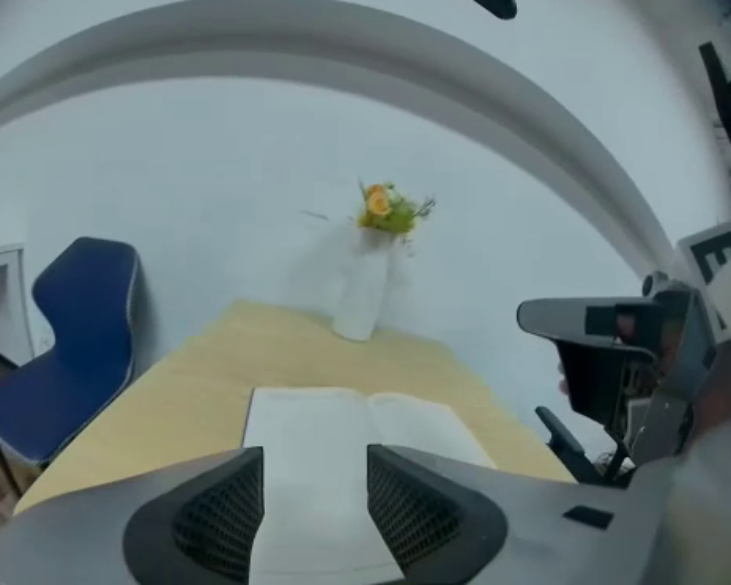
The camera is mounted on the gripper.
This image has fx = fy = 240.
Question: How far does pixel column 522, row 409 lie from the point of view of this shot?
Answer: Around 861mm.

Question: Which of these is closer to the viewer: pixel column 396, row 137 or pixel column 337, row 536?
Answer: Pixel column 337, row 536.

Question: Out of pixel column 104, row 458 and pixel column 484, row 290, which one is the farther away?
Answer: Pixel column 484, row 290.

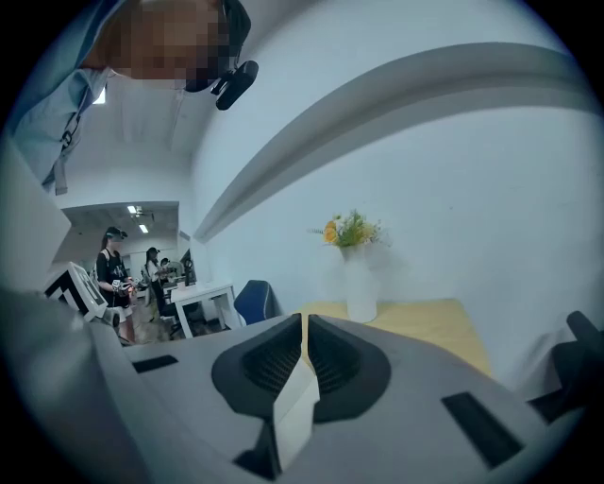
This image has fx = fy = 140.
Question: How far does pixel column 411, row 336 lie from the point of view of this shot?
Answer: Around 261mm.

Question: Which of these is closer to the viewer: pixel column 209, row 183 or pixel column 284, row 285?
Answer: Pixel column 284, row 285.

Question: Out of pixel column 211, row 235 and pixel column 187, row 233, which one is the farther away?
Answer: Pixel column 187, row 233.

